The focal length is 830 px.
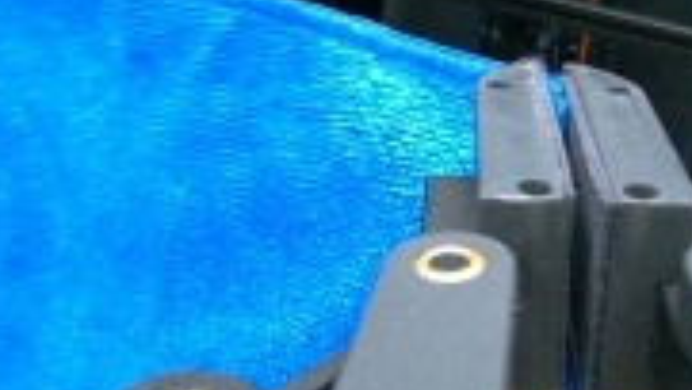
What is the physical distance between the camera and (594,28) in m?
1.107

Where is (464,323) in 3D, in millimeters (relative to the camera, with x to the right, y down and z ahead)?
(9, 10, 65)

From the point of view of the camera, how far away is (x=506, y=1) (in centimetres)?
118.5

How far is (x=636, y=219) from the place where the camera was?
76mm

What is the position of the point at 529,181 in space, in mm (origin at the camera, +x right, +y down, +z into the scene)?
(19, -1, 83)

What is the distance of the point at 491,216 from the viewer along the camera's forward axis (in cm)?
8.1

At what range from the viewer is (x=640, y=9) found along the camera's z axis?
5.981 ft

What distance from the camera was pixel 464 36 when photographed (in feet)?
5.345

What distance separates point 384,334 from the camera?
0.211 ft

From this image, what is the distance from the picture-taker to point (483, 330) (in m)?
0.063

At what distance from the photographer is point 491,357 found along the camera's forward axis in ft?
0.199

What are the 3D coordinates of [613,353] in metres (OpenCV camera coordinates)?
(0.027, 0.016, 0.082)
